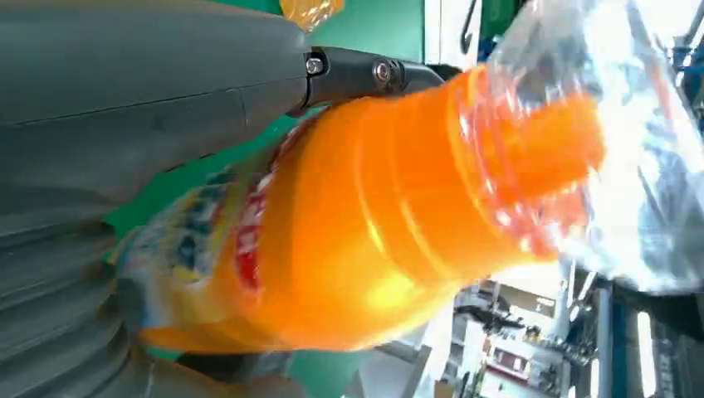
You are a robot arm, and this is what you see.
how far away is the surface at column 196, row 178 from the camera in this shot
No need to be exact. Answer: 13 inches
